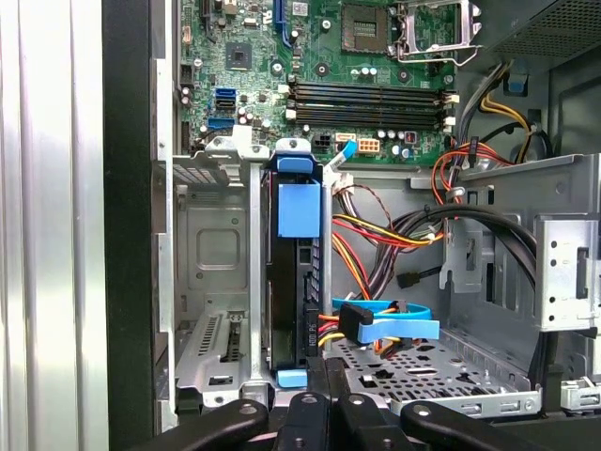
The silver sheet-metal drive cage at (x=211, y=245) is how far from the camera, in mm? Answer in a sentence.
The estimated depth of the silver sheet-metal drive cage at (x=211, y=245) from the camera is 331 millimeters.

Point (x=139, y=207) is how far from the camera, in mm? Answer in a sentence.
The estimated depth of point (x=139, y=207) from the camera is 158 millimeters.

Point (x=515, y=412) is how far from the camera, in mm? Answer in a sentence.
The estimated depth of point (x=515, y=412) from the camera is 192 millimeters.

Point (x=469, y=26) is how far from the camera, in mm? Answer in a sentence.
The estimated depth of point (x=469, y=26) from the camera is 318 millimeters.

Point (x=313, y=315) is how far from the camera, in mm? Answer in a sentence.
The estimated depth of point (x=313, y=315) from the camera is 185 millimeters.

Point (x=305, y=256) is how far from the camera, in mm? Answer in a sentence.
The estimated depth of point (x=305, y=256) from the camera is 190 millimeters.

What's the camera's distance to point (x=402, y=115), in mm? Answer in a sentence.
The estimated depth of point (x=402, y=115) from the camera is 332 millimeters.

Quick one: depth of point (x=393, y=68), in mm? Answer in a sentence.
The camera sees point (x=393, y=68) at a depth of 336 millimeters.

